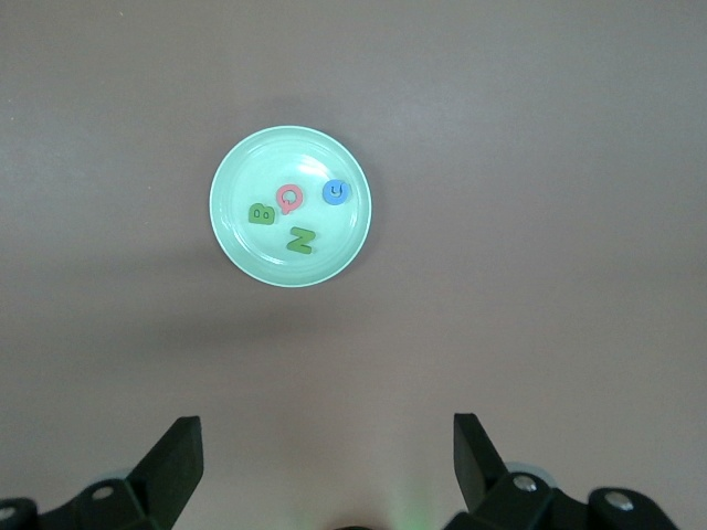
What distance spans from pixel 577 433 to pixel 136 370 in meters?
0.650

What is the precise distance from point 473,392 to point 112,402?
514 mm

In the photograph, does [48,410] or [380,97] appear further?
[48,410]

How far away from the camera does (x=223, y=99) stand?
51.9 cm

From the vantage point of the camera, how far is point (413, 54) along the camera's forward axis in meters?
0.517

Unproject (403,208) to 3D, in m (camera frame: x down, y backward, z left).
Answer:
(-0.076, -0.556, -0.062)

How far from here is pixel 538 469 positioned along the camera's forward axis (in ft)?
2.125

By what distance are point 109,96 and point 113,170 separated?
88 mm

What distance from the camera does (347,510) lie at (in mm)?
654

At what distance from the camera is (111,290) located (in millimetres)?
562

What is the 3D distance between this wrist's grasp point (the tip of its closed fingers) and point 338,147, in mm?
407

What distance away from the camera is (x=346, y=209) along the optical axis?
549mm

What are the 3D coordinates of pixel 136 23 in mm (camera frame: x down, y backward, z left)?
(-285, -497, 258)

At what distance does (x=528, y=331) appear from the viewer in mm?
601

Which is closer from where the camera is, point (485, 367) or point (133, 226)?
point (133, 226)

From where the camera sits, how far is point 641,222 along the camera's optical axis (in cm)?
57.4

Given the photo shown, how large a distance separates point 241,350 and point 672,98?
653 mm

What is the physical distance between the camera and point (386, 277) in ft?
1.887

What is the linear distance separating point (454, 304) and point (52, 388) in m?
0.570

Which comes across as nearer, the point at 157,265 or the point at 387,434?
the point at 157,265

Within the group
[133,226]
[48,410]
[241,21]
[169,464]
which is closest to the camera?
[169,464]

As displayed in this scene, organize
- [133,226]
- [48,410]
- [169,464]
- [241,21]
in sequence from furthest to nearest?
1. [48,410]
2. [133,226]
3. [241,21]
4. [169,464]

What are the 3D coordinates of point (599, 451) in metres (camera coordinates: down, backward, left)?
(0.283, -0.650, -0.373)

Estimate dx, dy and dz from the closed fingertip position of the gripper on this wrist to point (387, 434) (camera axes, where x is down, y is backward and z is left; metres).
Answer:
(0.187, -0.464, -0.057)

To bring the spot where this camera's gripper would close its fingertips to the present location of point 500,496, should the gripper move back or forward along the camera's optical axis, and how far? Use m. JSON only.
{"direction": "back", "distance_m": 0.064}

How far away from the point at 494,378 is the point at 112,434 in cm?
55.6

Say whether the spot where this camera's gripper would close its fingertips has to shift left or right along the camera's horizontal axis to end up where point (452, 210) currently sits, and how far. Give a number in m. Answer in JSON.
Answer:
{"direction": "right", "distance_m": 0.137}
